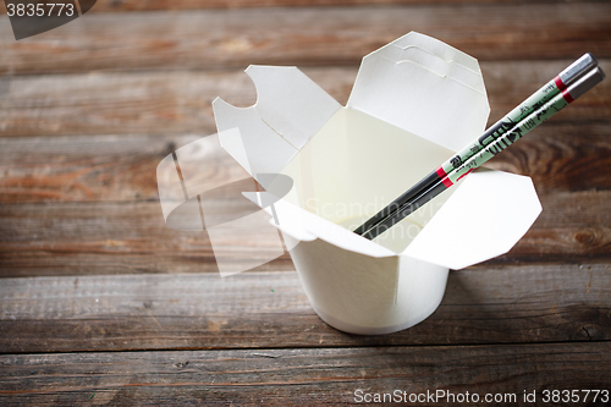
Who's closer to the camera, the pair of chopsticks or the spot at pixel [293, 339]?

the pair of chopsticks

Which has the lower depth value, the cardboard flap seen at [424, 89] or the spot at pixel [488, 231]?

the spot at pixel [488, 231]

The spot at pixel [417, 319] — depth? No need to be exact.

17 inches

How far away does the spot at pixel [150, 201] sit from the point where this was shot? No need to be exact.

21 inches

